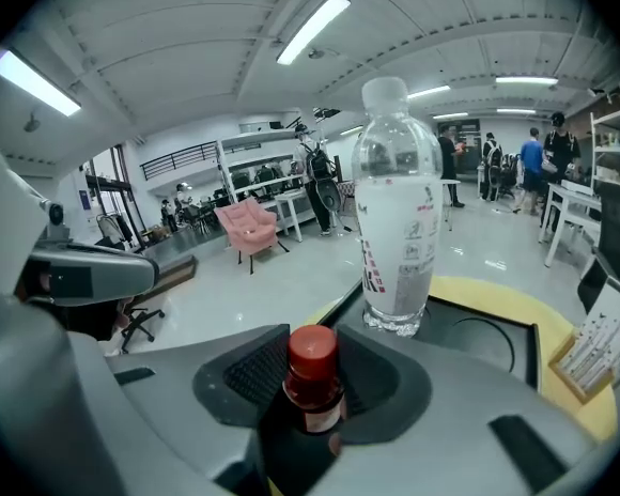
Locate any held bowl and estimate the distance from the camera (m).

held bowl not visible

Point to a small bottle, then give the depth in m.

[398, 230], 0.09 meters

